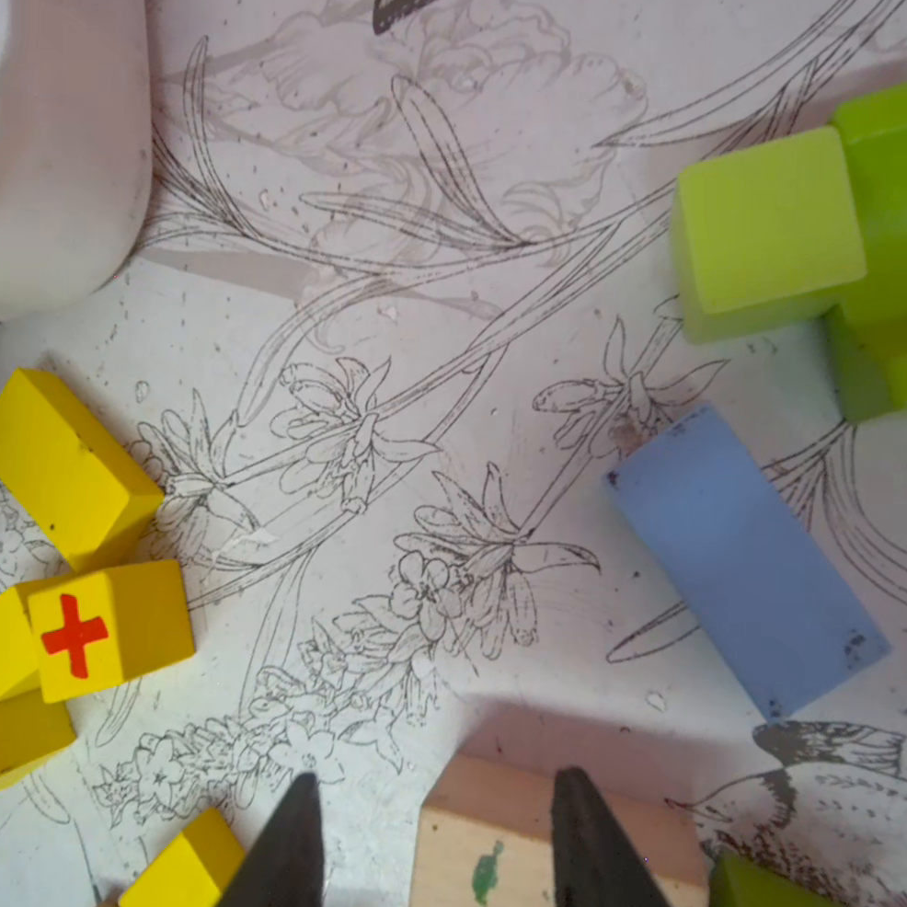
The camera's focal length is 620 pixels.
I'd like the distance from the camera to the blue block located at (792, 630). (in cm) 13.1
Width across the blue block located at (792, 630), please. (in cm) 2.8
